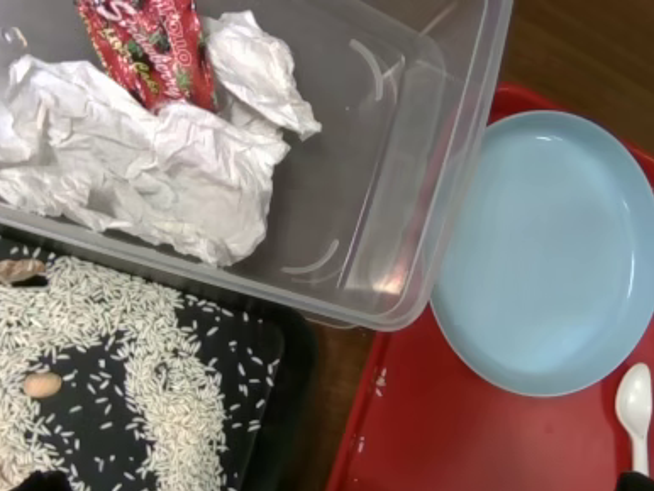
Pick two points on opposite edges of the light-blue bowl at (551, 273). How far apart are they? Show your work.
Physical size ≈ 18.5 cm
Opposite edges: (514, 392), (600, 128)
Size in pixels = sqrt((600 - 514)^2 + (392 - 128)^2) = 278 px
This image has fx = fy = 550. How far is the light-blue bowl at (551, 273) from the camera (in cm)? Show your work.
Distance = focal length * physical size / size in pixels = 550 * 18.5 / 278 = 36.6 cm
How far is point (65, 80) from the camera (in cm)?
26.8
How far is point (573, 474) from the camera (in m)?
0.393
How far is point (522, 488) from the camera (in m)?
0.381
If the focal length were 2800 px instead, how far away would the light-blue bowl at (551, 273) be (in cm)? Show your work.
Distance = focal length * physical size / size in pixels = 2800 * 18.5 / 278 = 186.3 cm
